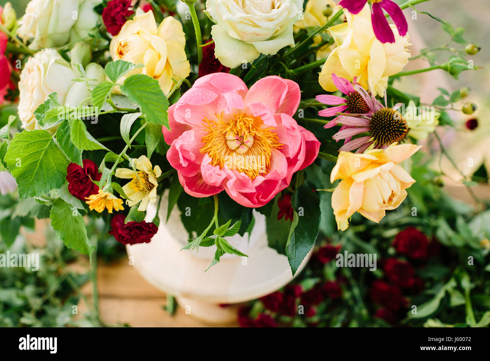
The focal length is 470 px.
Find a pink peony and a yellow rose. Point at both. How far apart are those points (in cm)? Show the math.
Pink peony: pixel (238, 137), depth ~ 44.8 cm
Yellow rose: pixel (370, 183), depth ~ 39.9 cm
Gap in the image plane ~ 12.1 cm
Depth gap = 44.8 - 39.9 = 4.9 cm
Straight-line distance = sqrt(gap in the image plane**2 + depth gap**2) = sqrt(12.1**2 + 4.9**2) = 13.1 cm
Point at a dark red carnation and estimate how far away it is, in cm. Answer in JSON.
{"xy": [132, 230], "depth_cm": 45.5}
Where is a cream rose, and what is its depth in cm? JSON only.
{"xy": [363, 55], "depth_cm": 42.9}
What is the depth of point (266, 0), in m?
0.425
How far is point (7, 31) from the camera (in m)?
0.533
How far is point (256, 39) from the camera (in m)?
0.424
